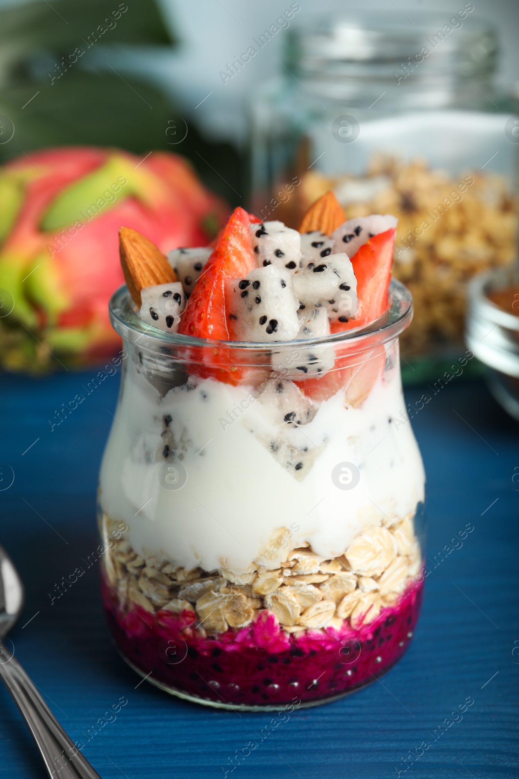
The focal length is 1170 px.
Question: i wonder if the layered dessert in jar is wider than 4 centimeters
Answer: yes

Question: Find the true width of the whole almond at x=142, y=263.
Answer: about 1.1 centimeters

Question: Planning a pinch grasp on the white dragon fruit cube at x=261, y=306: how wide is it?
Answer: about 1.6 centimeters

